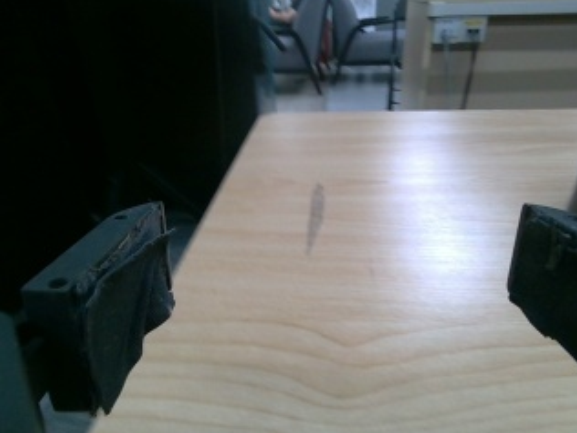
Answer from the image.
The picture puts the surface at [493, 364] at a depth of 6.3 inches.
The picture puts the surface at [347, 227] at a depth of 10.0 inches.
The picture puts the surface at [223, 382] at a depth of 6.2 inches.
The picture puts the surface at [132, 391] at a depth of 6.2 inches.
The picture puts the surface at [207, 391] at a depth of 6.1 inches.
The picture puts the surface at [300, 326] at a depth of 7.2 inches.
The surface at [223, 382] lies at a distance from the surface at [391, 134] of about 12.4 inches.
